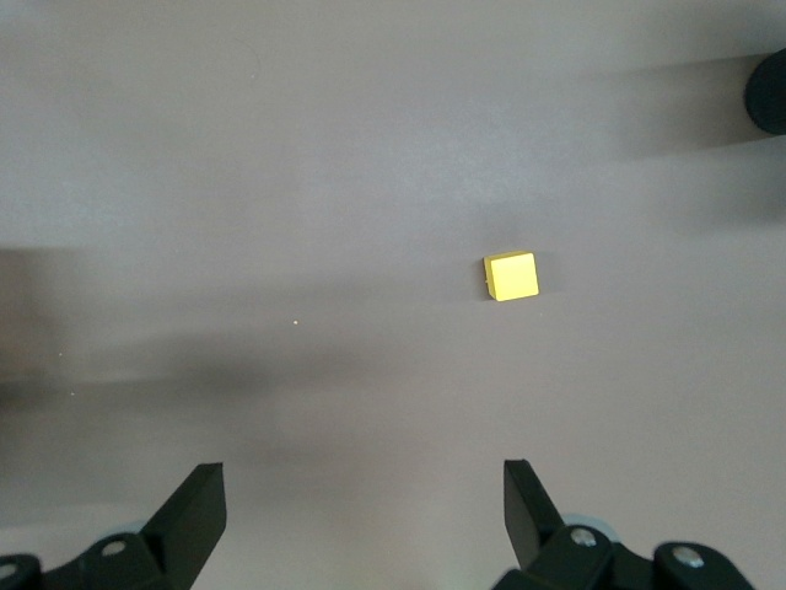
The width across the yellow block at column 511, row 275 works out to 6 centimeters.
